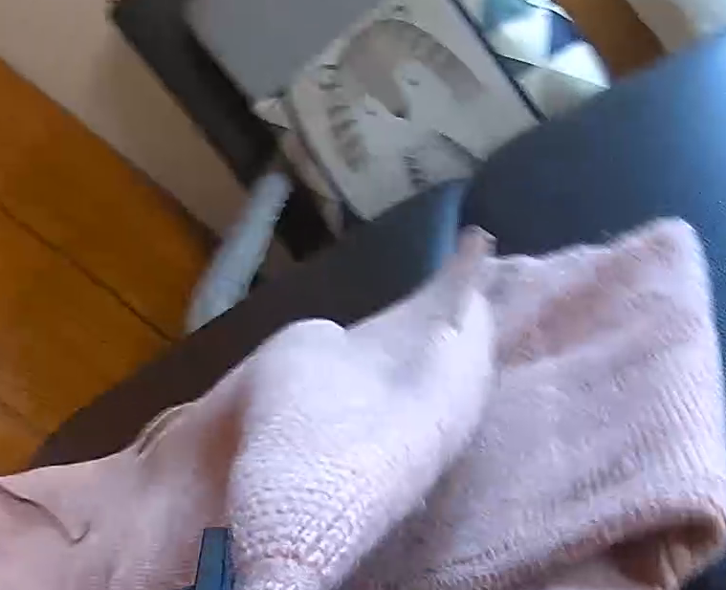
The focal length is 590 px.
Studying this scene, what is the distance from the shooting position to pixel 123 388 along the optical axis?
0.70 meters

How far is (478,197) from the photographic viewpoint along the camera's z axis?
402 millimetres

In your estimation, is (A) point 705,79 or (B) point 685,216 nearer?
(B) point 685,216

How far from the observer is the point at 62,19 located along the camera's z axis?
1216 mm

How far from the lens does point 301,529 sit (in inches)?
3.93

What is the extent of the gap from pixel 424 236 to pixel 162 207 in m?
1.27

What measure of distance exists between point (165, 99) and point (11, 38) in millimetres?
473

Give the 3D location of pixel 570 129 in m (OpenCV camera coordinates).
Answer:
(0.145, -0.115, 0.377)

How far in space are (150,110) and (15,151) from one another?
0.35 m

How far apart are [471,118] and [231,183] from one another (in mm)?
861

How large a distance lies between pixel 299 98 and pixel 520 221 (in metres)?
0.65

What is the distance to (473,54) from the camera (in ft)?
2.47

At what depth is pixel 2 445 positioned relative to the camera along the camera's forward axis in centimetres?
94.6

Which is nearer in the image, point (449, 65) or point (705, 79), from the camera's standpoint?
point (705, 79)

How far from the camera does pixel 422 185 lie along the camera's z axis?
2.807 feet

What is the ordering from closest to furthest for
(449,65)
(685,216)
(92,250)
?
(685,216), (449,65), (92,250)

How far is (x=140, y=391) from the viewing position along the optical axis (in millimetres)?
643

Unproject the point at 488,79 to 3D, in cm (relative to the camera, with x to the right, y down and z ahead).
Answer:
(17.9, -29.4, 75.6)

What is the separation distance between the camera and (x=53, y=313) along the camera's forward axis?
3.762 feet

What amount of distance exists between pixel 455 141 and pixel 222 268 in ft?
1.25

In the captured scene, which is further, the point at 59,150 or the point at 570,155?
the point at 59,150

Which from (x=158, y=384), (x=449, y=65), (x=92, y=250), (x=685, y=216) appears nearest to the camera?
(x=685, y=216)

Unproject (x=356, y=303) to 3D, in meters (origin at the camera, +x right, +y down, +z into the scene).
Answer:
(-0.005, 0.006, 0.419)
